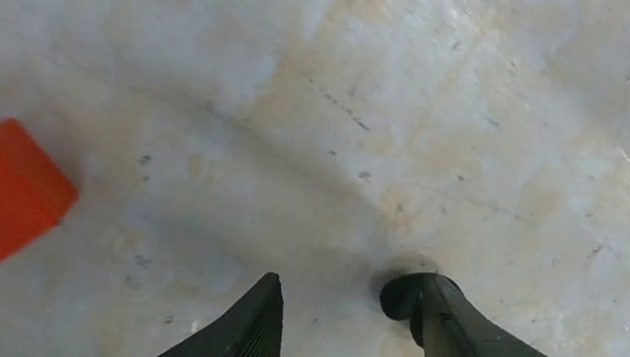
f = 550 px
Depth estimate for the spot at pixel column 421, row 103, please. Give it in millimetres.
around 160 mm
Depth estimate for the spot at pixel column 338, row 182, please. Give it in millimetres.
around 161 mm
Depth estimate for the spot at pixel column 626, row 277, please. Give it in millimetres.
around 188 mm
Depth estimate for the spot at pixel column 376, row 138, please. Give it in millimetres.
around 160 mm
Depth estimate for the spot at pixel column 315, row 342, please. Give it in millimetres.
around 171 mm
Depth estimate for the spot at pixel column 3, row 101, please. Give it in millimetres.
around 141 mm
